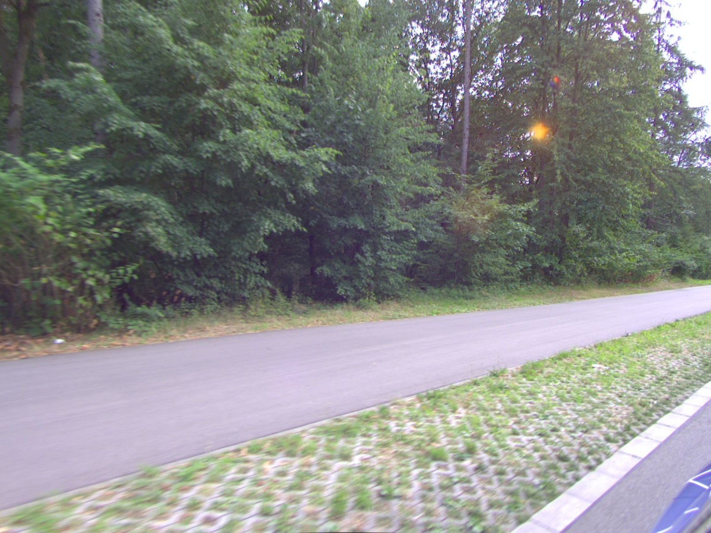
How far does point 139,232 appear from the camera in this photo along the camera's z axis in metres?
6.79

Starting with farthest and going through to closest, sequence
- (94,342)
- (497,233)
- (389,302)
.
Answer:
(497,233) → (389,302) → (94,342)

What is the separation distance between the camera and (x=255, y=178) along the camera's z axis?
9249mm

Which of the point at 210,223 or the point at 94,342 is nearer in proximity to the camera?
the point at 94,342

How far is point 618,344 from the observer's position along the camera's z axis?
7.68 m

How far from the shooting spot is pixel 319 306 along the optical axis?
11.1m

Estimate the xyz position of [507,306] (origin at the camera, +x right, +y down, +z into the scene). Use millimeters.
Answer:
(4455, 1141, 13068)

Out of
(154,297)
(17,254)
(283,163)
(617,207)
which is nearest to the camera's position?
(17,254)

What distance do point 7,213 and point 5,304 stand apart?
152cm

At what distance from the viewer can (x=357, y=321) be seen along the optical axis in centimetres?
926

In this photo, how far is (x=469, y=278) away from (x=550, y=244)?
258 inches

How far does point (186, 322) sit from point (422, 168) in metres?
7.41

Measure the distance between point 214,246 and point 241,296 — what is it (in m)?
1.52

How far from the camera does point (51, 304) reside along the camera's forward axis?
723cm

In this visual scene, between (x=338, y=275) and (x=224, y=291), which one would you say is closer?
(x=224, y=291)

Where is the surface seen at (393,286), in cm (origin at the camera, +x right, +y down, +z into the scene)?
(111, 57, 1309)

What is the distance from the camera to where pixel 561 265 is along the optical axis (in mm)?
19653

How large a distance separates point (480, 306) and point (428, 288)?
2.62m

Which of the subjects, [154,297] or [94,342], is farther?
[154,297]

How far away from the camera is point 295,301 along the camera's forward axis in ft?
35.0

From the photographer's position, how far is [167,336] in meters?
6.98

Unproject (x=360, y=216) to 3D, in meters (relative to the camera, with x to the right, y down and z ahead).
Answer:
(0.13, -1.23, 11.35)

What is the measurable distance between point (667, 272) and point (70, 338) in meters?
33.4
